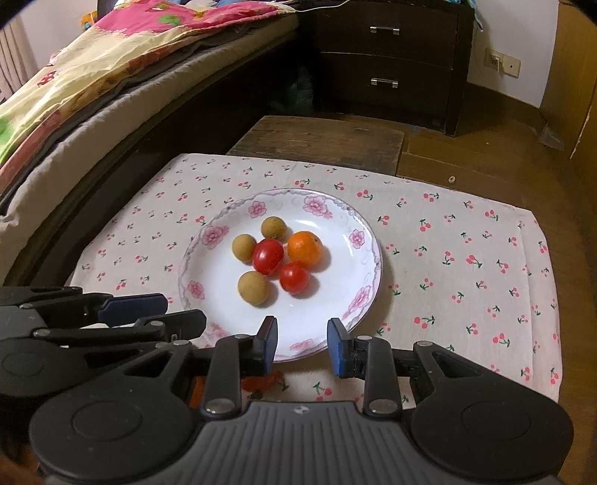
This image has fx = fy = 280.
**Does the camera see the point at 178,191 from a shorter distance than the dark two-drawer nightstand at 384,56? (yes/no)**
yes

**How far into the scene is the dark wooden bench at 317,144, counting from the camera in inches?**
16.9

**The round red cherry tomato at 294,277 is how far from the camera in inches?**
9.6

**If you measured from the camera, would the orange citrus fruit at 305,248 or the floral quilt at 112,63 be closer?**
orange citrus fruit

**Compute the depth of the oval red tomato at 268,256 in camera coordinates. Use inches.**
10.3

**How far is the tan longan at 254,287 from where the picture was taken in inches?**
9.5

